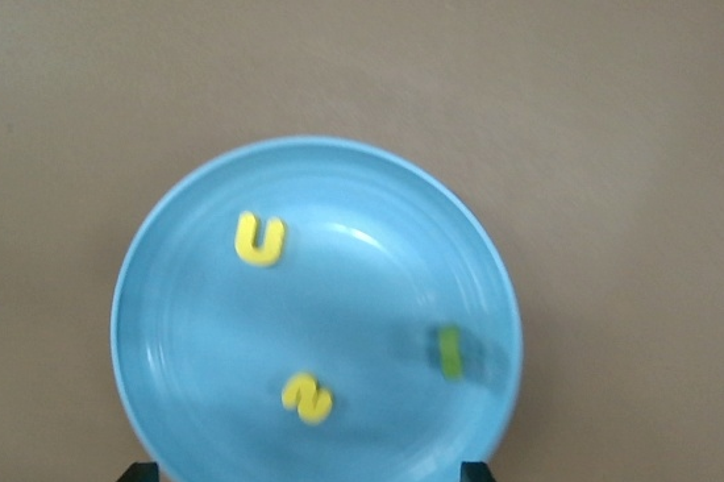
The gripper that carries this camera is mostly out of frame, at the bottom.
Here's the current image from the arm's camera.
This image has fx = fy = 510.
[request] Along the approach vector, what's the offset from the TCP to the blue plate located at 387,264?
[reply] Looks like 9.8 cm.
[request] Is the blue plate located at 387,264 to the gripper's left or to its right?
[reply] Right, judging by the image.
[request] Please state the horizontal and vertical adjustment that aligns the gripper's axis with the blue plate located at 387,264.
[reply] Go 3.2 cm to the right and 6.2 cm up.
